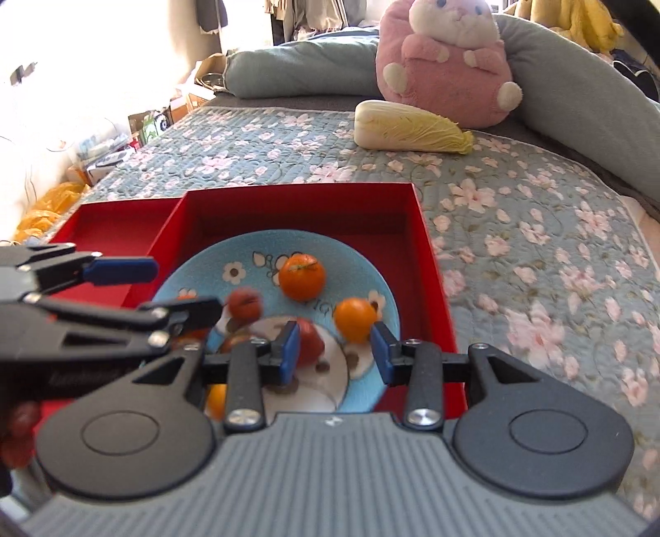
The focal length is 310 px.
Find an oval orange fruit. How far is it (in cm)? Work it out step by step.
Position in the image: (301, 276)
Edges: (289, 298), (315, 258)
Span in pixels = √((315 − 289)² + (298 − 258)²) = 48 px
Physical span ≈ 4.0 cm
Depth = focal length × physical span ÷ span in pixels = 310 × 4.0 ÷ 48 = 25.8 cm
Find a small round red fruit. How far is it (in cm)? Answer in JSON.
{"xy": [312, 345], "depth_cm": 20.9}
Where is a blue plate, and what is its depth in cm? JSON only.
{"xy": [347, 385], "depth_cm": 20.2}
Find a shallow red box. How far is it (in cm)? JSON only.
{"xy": [379, 219], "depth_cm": 30.4}
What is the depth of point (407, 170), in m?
0.425
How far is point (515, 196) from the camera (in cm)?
37.7
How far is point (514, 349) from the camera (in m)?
0.220
